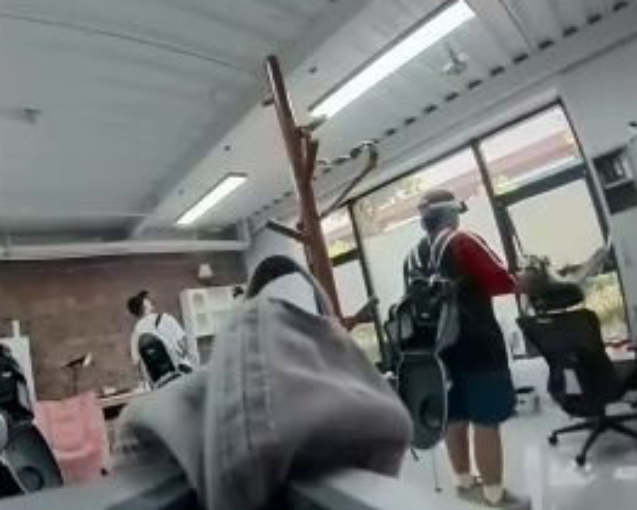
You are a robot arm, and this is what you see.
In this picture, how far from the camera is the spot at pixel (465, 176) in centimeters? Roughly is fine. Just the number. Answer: 404
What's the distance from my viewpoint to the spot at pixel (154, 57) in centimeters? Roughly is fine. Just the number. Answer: 210
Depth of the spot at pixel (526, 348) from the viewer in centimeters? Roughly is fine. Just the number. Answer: 335
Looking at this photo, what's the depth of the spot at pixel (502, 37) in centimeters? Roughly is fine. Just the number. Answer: 280
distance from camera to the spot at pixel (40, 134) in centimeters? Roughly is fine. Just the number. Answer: 235
